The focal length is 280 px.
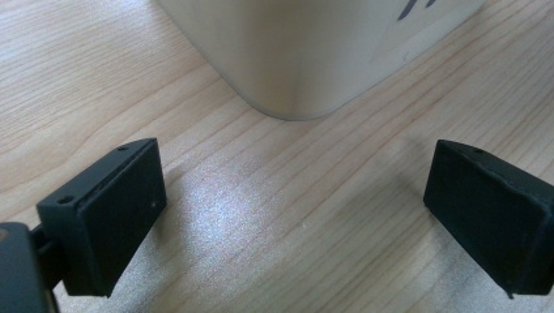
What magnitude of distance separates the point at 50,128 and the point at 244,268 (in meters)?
0.096

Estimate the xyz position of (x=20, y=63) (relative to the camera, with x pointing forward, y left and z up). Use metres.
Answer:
(0.125, 0.114, 0.042)

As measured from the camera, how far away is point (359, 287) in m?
0.090

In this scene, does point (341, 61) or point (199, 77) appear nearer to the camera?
point (341, 61)

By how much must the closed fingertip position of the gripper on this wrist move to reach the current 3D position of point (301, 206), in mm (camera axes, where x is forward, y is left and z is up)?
(-11, 1, -16)

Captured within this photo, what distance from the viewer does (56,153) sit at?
4.27 inches

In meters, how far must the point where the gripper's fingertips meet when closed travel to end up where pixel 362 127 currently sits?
0.028

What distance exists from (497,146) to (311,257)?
8.4 centimetres

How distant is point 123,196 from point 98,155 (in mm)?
52

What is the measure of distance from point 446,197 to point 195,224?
0.080 meters

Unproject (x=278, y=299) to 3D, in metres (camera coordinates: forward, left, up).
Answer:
(0.089, -0.001, -0.045)

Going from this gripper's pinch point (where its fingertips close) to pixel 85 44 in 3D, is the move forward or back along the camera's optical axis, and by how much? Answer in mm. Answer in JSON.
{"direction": "forward", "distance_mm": 18}

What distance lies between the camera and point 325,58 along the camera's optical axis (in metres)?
0.080

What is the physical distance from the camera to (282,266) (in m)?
0.093

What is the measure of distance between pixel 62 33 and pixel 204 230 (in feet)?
0.389

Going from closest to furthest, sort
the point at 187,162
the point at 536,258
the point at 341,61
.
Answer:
the point at 536,258 < the point at 341,61 < the point at 187,162

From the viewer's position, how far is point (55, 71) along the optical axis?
0.406 feet

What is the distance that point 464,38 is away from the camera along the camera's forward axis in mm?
131

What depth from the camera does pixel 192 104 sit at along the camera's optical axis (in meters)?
0.117

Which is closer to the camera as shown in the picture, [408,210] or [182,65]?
[408,210]

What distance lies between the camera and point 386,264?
0.093m

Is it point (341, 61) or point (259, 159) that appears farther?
point (259, 159)

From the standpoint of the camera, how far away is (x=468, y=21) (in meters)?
0.135

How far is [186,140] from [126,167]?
1.63 inches

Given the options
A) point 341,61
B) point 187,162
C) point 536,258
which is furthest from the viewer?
point 187,162

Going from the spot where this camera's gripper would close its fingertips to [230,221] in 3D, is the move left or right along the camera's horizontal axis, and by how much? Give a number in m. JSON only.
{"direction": "left", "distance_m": 0.026}

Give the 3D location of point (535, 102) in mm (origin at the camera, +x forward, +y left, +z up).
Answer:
(117, -107, 23)
